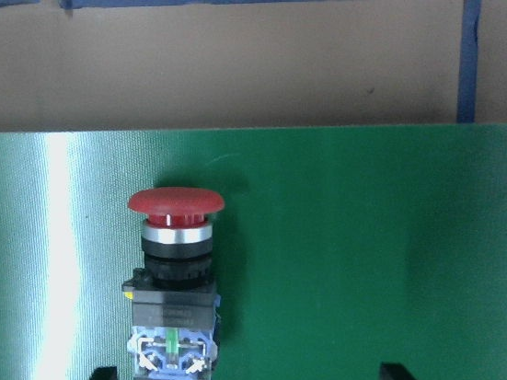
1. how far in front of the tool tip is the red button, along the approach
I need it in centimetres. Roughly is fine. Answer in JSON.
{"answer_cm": 2}
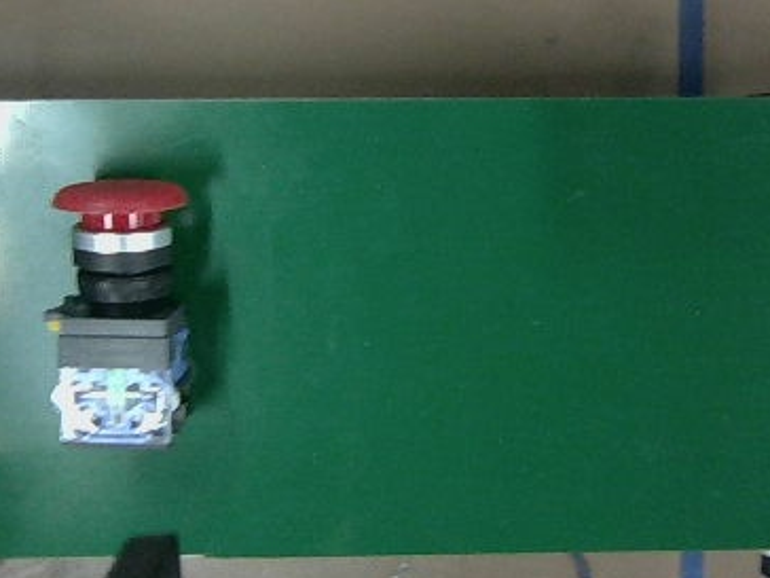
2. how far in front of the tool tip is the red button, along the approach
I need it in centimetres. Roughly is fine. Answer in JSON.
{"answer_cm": 14}
